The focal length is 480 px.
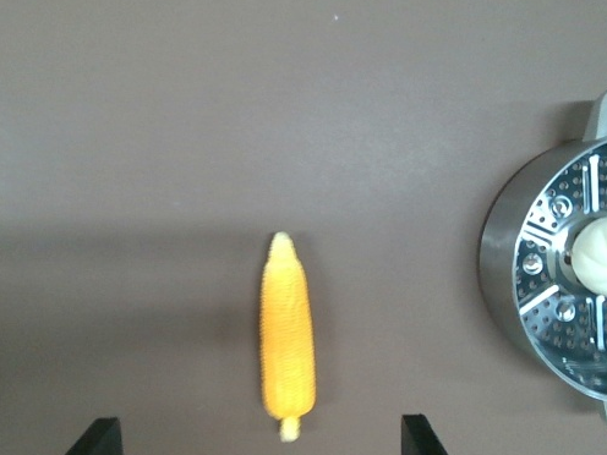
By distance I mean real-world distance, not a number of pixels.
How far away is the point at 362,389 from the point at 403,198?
0.201 meters

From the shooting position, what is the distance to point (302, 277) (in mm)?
455

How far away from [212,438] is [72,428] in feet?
0.487

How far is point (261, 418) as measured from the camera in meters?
0.487

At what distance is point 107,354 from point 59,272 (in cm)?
9.7

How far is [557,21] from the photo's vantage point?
1.504 feet

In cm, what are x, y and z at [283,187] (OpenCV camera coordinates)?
(-2.0, -3.9, 46.9)

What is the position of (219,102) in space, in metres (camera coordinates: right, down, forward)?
(-0.081, -0.121, 0.462)

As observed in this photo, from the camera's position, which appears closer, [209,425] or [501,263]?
[501,263]

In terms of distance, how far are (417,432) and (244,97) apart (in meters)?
0.387

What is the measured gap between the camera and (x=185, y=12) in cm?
45.5

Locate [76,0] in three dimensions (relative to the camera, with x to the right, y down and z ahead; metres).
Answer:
(-0.216, -0.216, 0.453)

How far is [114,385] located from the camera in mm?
481

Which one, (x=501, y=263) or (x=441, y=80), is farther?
(x=441, y=80)

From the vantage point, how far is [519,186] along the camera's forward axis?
17.10 inches

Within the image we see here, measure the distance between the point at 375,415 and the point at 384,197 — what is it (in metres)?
0.227

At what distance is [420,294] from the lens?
47.8 cm

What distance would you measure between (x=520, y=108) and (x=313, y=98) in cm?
20.0

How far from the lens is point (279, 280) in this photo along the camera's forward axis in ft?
1.450

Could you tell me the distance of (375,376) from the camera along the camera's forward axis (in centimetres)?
48.5
